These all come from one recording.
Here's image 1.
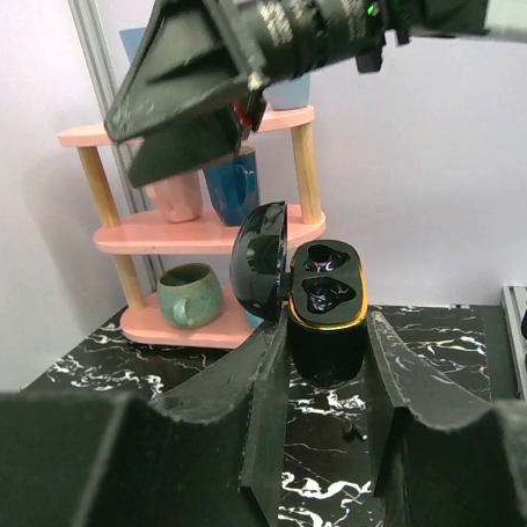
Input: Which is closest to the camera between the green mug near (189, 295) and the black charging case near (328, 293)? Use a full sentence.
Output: Comparing how far the green mug near (189, 295) and the black charging case near (328, 293) are from the camera, the nearer is the black charging case.
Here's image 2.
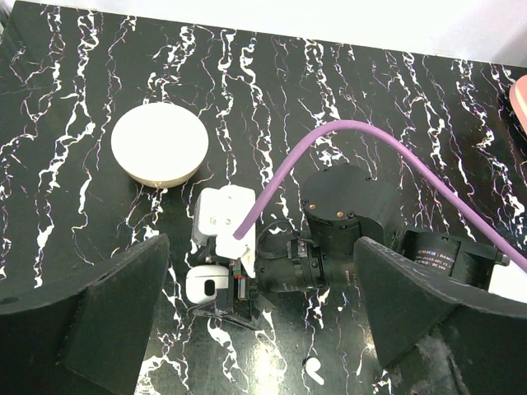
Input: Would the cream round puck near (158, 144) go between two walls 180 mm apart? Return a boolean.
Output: true
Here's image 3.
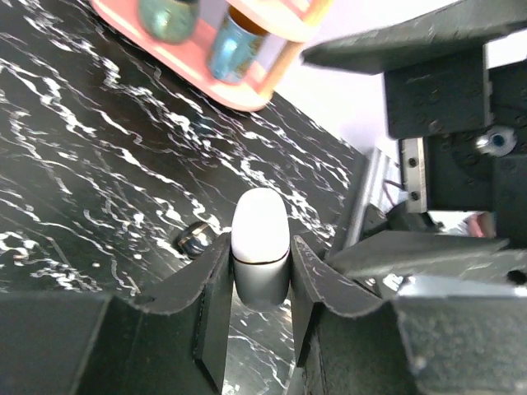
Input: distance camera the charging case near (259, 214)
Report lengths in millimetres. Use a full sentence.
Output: The charging case near (259, 214) lies at roughly 126 mm from the camera.
